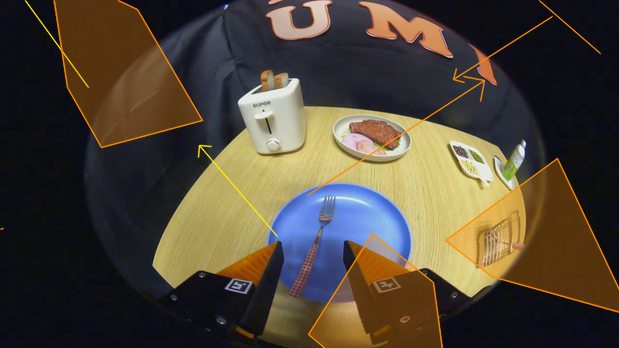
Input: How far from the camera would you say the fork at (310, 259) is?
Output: 17.1cm
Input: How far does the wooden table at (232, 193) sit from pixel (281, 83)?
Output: 29.7cm
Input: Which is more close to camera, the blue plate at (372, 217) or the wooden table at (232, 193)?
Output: the blue plate
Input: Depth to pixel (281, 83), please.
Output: 28.6cm
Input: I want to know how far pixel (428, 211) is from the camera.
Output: 23.0cm
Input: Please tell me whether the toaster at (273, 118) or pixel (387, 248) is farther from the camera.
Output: the toaster at (273, 118)
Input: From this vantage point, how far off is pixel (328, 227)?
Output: 23.0cm
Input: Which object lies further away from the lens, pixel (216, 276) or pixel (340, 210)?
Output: pixel (340, 210)
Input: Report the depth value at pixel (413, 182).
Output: 27.9cm
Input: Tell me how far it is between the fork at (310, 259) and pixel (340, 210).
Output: 10.4cm
